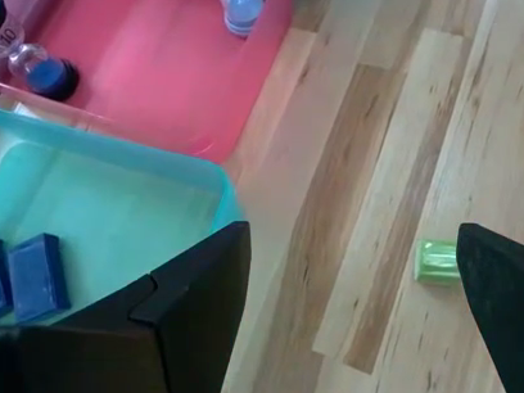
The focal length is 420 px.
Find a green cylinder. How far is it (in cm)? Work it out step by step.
Pixel: (438, 261)
Edges: (436, 240), (436, 284)
Apparent size = 284 − 240 = 44 px
True size ≈ 2.9 cm
Distance = focal length × true size / apparent size = 420 × 2.9 / 44 = 27.7 cm
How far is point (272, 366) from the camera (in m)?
0.294
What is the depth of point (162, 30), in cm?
40.2
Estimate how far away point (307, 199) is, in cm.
33.0
